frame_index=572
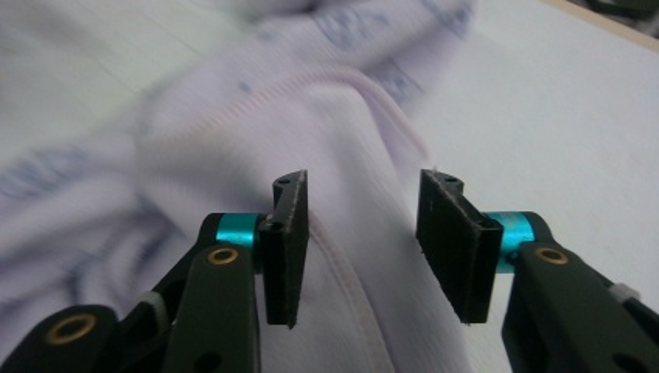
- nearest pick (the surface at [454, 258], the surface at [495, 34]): The surface at [454, 258]
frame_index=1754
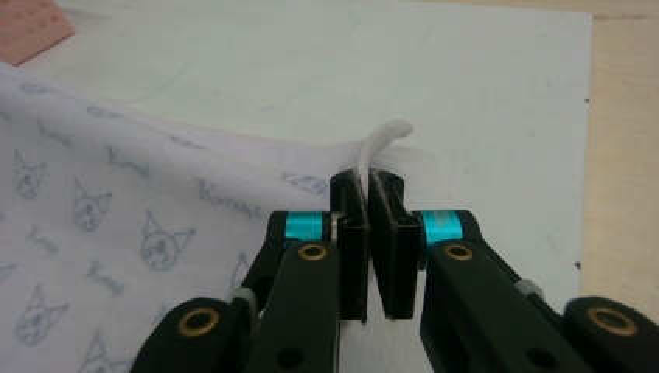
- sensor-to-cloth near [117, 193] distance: 7.3 inches
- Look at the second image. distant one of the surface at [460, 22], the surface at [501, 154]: The surface at [460, 22]
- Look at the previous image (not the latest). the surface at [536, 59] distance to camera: 9.5 inches
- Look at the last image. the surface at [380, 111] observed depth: 9.5 inches
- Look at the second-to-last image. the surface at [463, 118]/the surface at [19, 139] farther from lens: The surface at [463, 118]
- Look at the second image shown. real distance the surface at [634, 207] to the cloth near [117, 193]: 11.4 inches
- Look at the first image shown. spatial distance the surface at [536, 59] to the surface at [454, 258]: 8.8 inches
